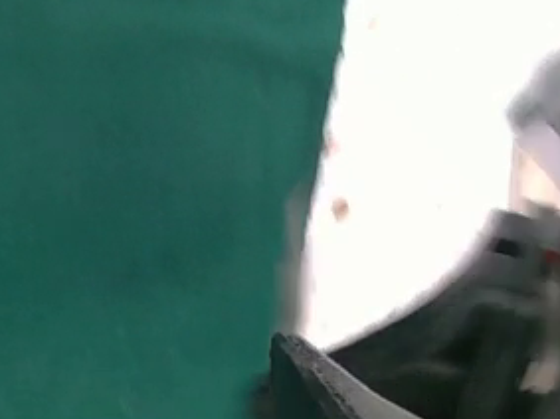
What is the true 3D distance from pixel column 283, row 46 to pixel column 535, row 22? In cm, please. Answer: ~26.8 centimetres
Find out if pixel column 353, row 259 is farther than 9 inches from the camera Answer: yes
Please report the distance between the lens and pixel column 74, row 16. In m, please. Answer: ~0.285 metres
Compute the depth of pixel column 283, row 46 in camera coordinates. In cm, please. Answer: ~37.8 centimetres
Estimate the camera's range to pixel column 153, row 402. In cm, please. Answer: ~36.6 centimetres
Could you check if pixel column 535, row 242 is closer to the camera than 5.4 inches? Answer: no
